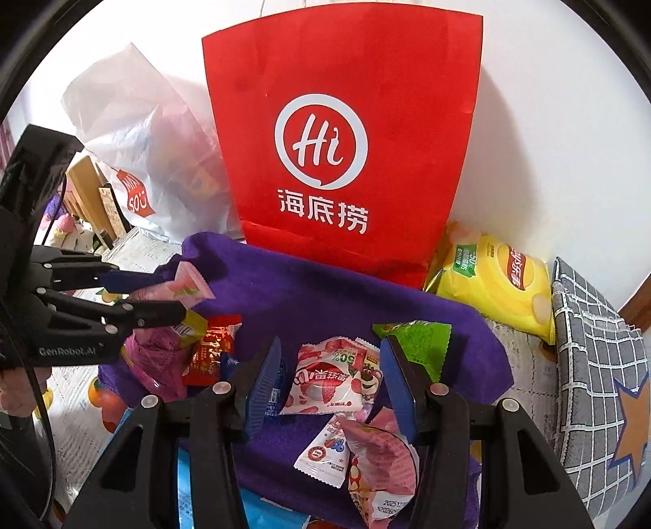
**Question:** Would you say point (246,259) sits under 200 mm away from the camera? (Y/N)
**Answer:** N

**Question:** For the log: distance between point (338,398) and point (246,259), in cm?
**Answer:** 18.6

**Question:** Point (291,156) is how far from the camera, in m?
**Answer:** 0.198

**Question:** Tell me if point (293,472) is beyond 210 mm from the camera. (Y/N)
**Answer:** N

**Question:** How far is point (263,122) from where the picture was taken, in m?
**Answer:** 0.181

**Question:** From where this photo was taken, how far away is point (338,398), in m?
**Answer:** 0.164

